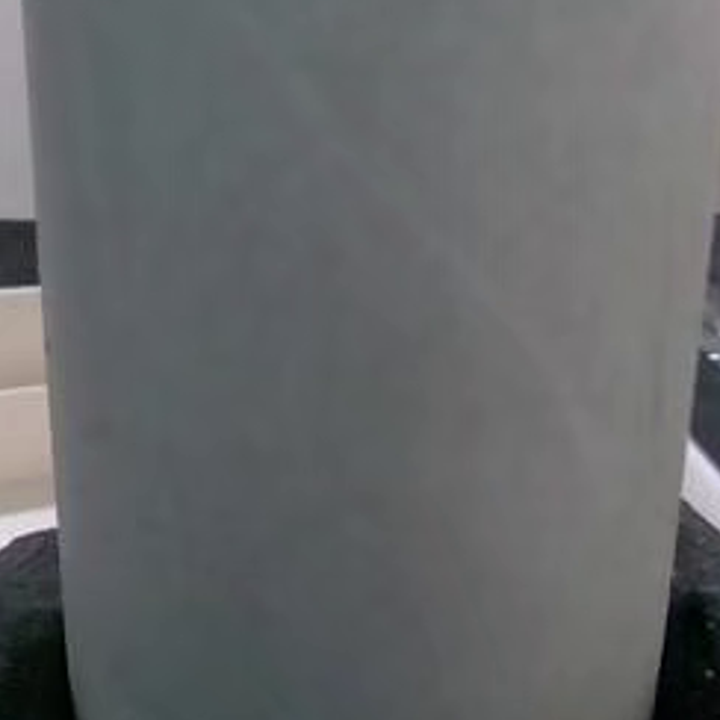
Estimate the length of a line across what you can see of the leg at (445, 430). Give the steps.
Actual size ≈ 3.5 cm
Edges: (54, 430), (686, 430)
Apparent size = 686 - 54 = 632 px
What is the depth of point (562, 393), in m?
0.058
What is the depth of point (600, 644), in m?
0.064
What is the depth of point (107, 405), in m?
0.063
